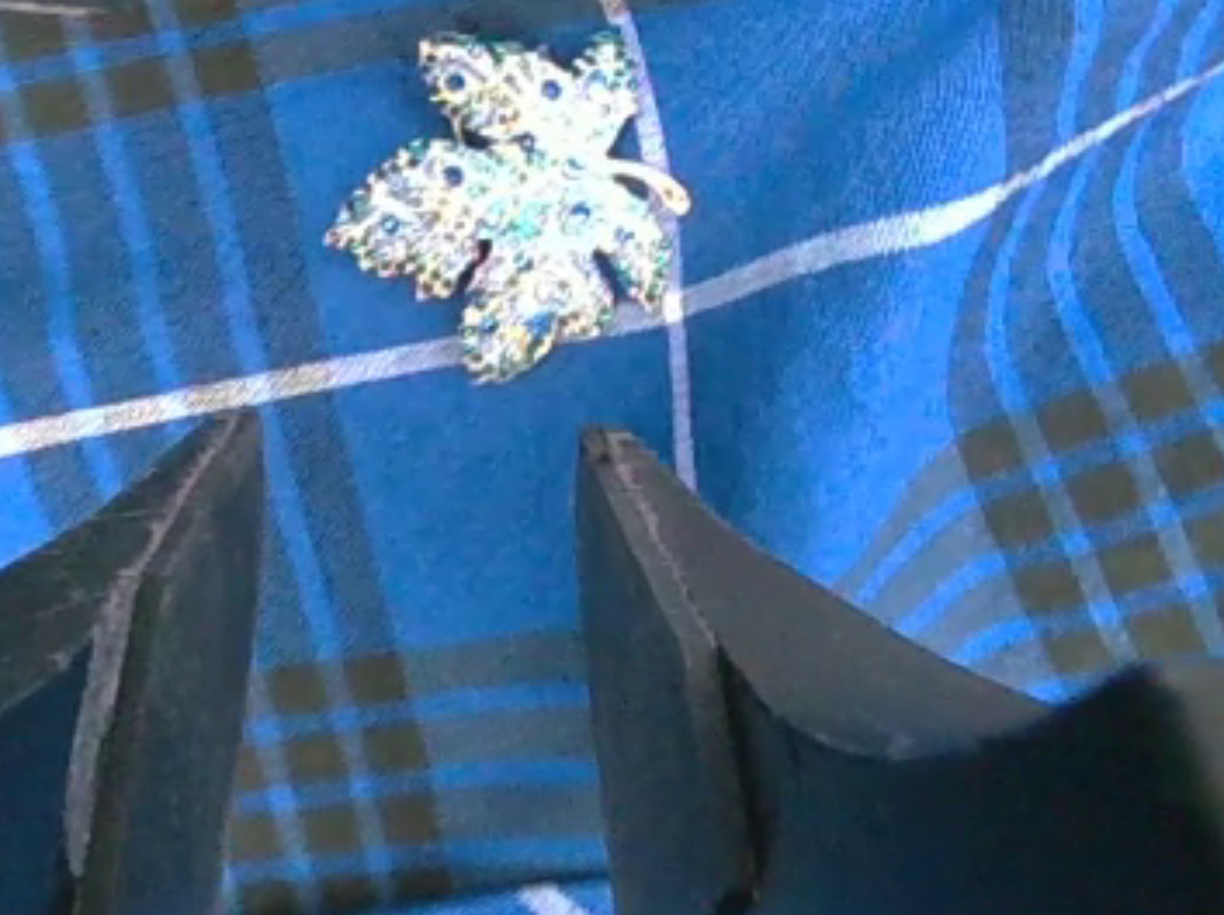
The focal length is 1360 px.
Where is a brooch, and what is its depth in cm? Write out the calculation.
Pixel: (514, 202)
Edges: (424, 43), (570, 342)
Size in pixels = √((570 − 424)² + (342 − 43)²) = 333 px
Actual size ≈ 3.9 cm
Depth = focal length × actual size / size in pixels = 1360 × 3.9 / 333 = 15.9 cm
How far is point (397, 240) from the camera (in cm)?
16.0
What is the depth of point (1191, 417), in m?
0.161
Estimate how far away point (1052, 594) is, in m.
0.165
